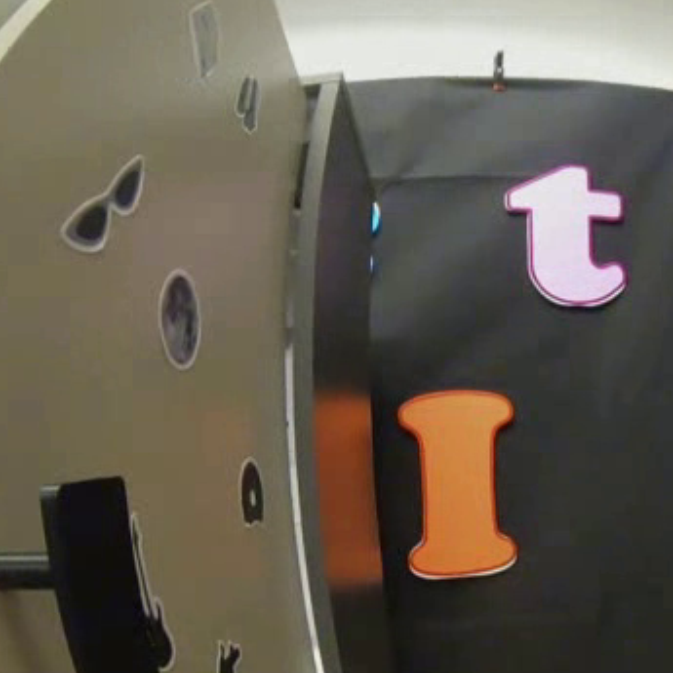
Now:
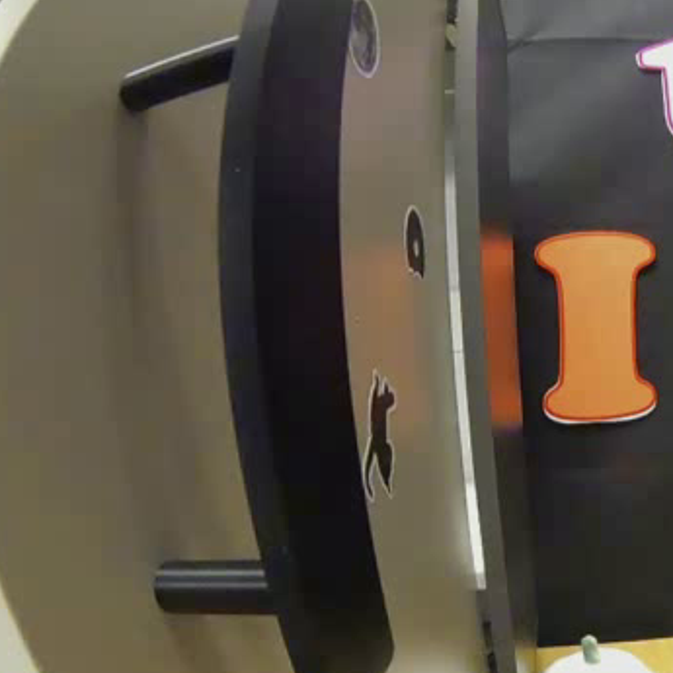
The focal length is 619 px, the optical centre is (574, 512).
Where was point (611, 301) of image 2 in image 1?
[472, 460]
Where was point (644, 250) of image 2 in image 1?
[503, 408]
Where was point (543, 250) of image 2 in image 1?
[405, 411]
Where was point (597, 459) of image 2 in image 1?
[461, 611]
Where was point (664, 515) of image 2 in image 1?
[527, 658]
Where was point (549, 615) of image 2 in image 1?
out of view
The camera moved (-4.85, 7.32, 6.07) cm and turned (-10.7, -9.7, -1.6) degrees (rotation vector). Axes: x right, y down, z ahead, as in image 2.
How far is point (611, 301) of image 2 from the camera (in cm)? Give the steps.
In image 1: (472, 460)
Lens distortion: too large to triangulate
Estimated depth ≈ 82.4 cm
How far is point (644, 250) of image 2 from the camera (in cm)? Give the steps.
In image 1: (503, 408)
Lens distortion: too large to triangulate
Estimated depth ≈ 80.3 cm
